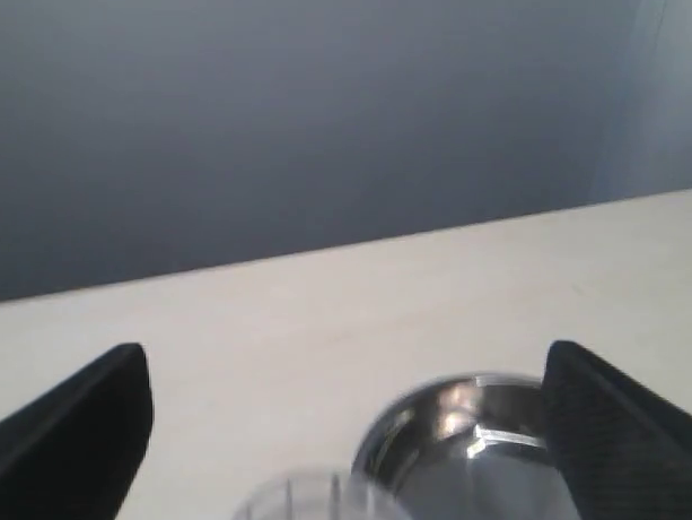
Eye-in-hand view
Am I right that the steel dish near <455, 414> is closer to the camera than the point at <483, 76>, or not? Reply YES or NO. YES
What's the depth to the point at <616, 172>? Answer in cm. 116.9 cm or so.
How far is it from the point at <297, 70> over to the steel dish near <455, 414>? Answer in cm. Somewhere around 59.6 cm.
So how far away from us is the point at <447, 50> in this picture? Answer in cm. Roughly 90.5 cm.
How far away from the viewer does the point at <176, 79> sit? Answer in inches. Its depth is about 30.5 in.
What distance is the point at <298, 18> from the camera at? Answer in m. It's about 0.796 m away.
